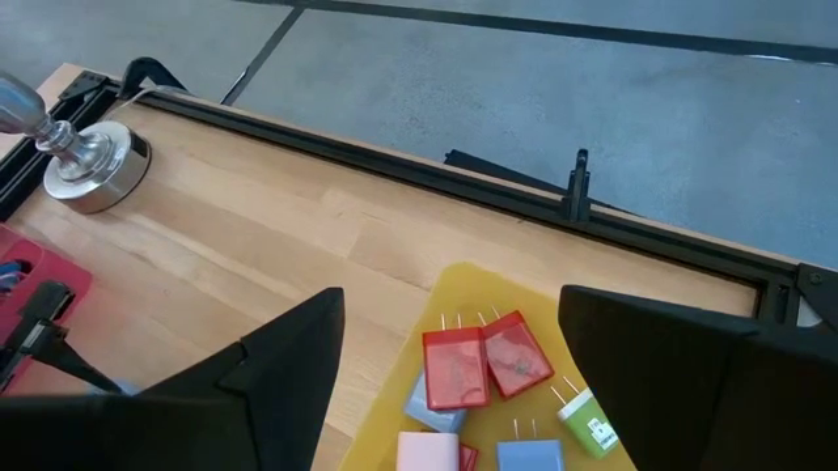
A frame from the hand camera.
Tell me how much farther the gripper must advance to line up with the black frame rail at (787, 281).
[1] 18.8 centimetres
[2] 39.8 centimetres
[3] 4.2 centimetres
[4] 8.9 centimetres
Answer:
1
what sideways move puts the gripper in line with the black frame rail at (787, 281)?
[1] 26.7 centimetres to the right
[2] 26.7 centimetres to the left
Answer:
1
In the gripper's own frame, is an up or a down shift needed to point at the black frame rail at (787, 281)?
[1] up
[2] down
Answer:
2
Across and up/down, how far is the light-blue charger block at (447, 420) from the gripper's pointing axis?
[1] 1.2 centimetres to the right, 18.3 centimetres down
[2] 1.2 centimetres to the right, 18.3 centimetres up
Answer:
1
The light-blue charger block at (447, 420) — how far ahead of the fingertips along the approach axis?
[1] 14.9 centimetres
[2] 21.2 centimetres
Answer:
1
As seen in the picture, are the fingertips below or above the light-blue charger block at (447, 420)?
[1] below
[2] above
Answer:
2
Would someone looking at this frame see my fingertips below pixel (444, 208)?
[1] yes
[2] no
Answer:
1
